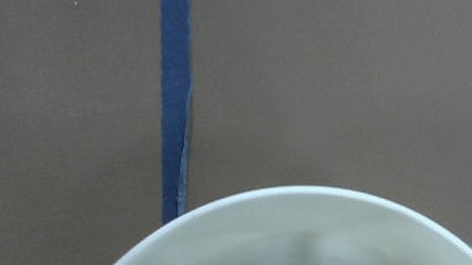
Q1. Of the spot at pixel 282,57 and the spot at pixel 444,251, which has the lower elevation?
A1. the spot at pixel 282,57

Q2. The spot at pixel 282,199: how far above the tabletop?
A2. 26 millimeters

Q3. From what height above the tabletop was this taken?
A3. 183 millimeters

